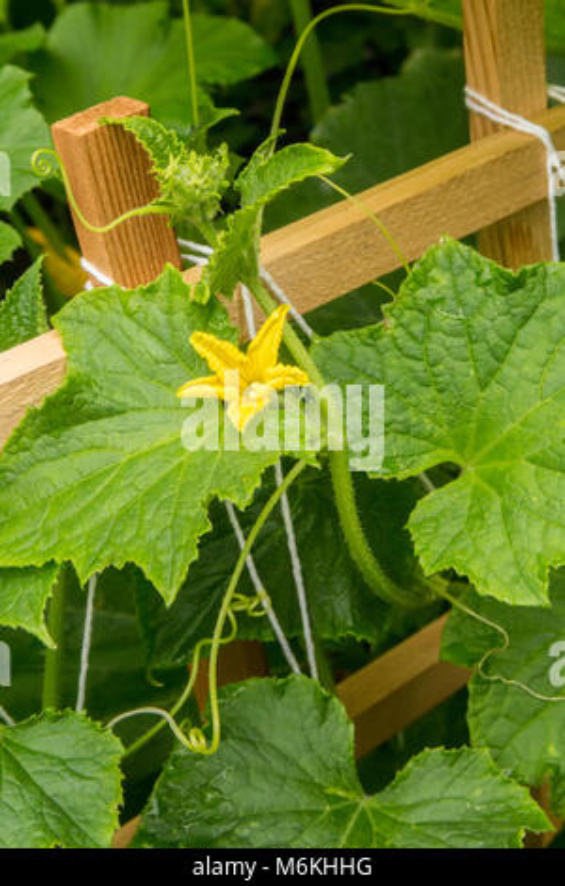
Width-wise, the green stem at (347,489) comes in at 9mm.
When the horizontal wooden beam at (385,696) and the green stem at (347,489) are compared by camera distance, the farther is the horizontal wooden beam.
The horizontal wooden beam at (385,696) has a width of 43mm.
